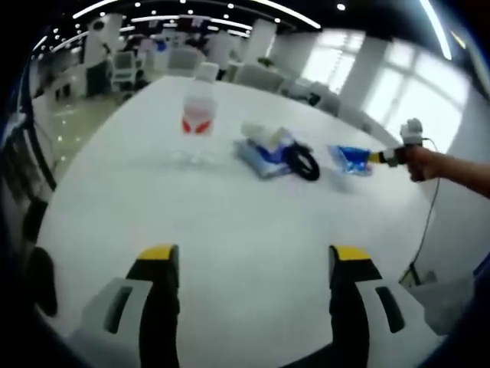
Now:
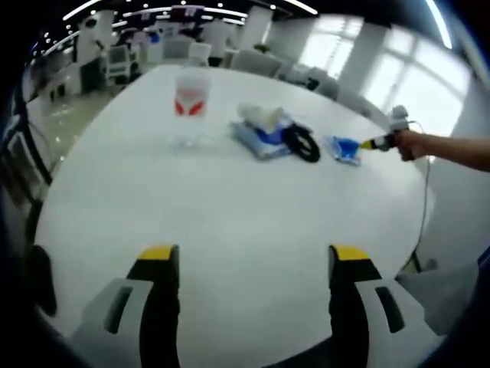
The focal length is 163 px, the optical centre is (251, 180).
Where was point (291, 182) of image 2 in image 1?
[291, 201]
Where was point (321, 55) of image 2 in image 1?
[323, 70]
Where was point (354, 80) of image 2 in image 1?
[355, 95]
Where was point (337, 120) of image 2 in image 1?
[337, 137]
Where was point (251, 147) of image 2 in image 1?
[254, 166]
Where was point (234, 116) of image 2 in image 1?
[238, 134]
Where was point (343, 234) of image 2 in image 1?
hidden
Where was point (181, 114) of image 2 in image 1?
[188, 132]
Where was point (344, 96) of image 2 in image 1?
[345, 111]
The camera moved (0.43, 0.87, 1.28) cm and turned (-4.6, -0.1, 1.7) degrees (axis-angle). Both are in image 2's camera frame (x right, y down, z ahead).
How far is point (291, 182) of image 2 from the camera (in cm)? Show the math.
In image 1: (291, 201)
Lens distortion: small
Without the rotation = (291, 201) rotated by (4.6, 0.1, -1.7) degrees = (291, 187)
Disparity in y = 187 - 182 = 5 px, too small to triangulate
Depth ≈ 28.6 cm
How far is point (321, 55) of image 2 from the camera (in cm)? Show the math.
In image 1: (323, 70)
Lens distortion: too large to triangulate
Depth ≈ 273.5 cm
